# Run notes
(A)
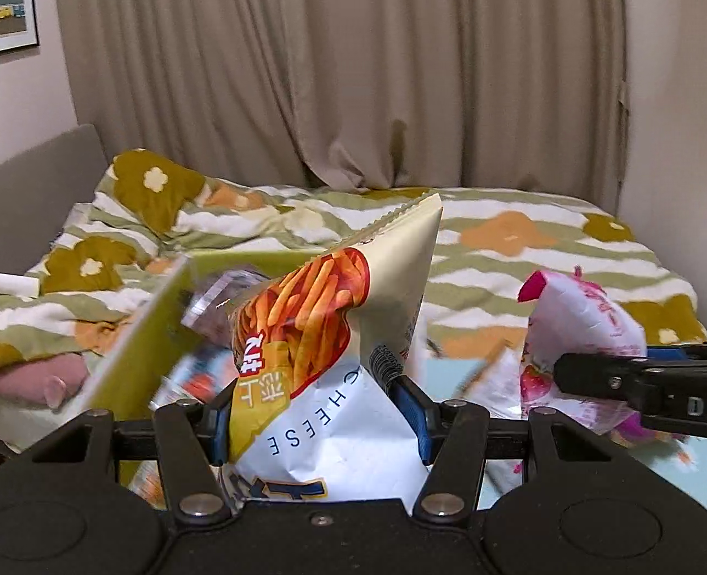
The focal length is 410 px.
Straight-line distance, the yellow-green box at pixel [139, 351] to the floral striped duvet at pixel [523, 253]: 936 millimeters.
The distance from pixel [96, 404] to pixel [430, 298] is 687 millimeters.
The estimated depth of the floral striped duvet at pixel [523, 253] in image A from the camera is 1001 millimeters.
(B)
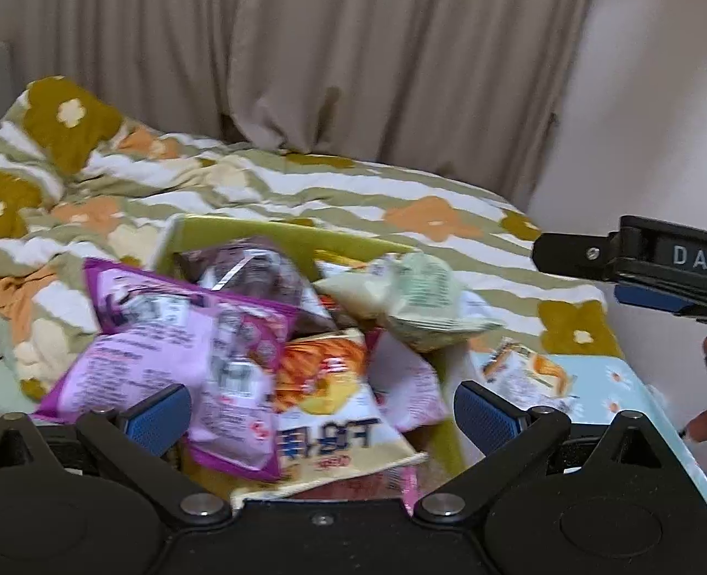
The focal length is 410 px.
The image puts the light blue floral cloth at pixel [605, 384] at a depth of 507 millimeters.
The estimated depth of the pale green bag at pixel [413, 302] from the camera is 272 millimeters.
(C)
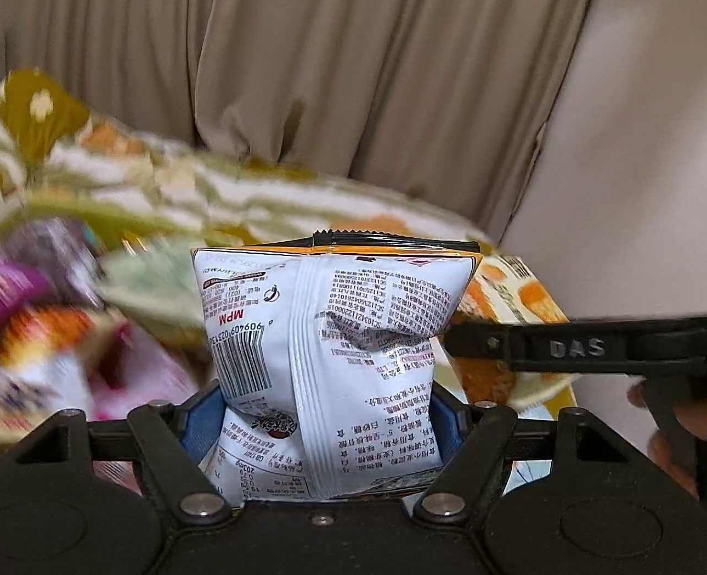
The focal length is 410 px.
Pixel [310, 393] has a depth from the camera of 110 millimeters.
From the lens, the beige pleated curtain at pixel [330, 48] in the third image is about 1140 millimeters away.
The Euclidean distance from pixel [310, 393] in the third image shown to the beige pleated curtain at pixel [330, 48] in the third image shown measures 1296 millimeters.
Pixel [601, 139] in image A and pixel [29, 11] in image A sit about 2231 millimeters from each other.
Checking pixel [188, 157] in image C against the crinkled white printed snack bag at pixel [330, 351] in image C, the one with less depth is the crinkled white printed snack bag at pixel [330, 351] in image C.
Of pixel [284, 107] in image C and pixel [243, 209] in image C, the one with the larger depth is pixel [284, 107] in image C.
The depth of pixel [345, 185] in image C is 1292 millimeters.
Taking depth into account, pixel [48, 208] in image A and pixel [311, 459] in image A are 1436 millimeters apart.
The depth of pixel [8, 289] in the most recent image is 194 millimeters.
